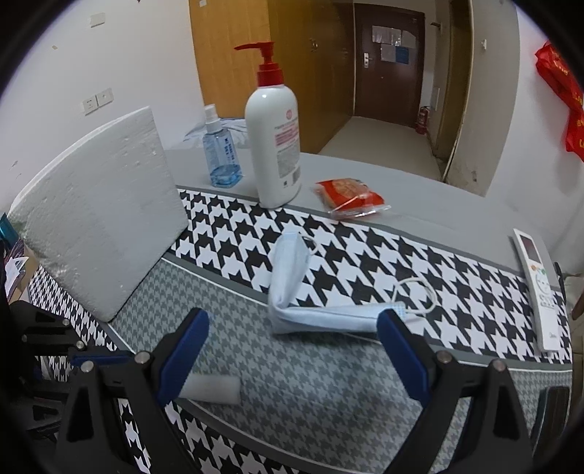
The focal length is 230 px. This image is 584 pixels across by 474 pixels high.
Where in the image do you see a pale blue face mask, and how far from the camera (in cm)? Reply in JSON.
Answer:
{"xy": [292, 288], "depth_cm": 16.0}

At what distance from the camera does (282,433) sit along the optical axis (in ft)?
0.377

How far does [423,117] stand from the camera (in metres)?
2.465

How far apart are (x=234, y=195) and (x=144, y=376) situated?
0.280 meters

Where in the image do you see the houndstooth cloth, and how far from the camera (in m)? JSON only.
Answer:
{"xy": [365, 270], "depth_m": 0.206}

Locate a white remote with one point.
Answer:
(538, 288)

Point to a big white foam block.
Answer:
[99,226]

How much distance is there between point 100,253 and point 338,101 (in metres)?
2.794

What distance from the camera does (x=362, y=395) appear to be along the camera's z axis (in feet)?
0.425

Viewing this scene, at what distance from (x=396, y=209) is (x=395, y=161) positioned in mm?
2091

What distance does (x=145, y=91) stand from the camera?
83.0cm

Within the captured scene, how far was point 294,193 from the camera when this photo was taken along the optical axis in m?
0.285

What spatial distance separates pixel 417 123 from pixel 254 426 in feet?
12.274

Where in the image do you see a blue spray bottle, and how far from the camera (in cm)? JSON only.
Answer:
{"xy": [221, 153], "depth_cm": 29.0}

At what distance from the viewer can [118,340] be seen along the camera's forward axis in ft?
0.528

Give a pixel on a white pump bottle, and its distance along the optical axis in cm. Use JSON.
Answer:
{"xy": [274, 142], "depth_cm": 21.4}

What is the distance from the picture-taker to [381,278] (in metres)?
0.198

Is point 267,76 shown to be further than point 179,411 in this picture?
Yes

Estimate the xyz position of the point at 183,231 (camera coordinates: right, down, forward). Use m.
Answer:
(-0.139, -0.021, 0.263)

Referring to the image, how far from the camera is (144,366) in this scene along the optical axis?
0.061 meters

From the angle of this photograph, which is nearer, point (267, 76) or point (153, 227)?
point (267, 76)

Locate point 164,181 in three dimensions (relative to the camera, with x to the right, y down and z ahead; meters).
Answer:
(-0.139, -0.072, 0.208)

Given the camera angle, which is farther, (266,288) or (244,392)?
(266,288)
